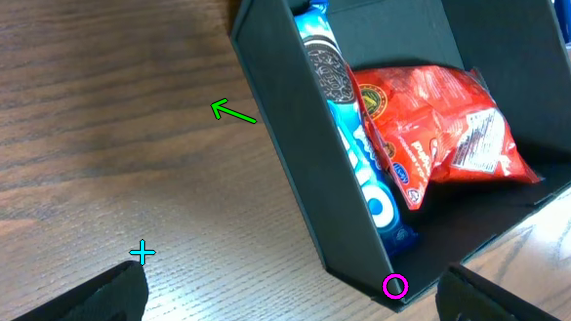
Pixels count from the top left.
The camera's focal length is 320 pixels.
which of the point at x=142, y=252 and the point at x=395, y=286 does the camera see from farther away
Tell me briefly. It would be the point at x=142, y=252.
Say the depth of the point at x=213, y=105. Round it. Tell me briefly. Maybe 0.21 m.
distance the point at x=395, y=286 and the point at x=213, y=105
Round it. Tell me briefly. Estimated: 0.15 m.
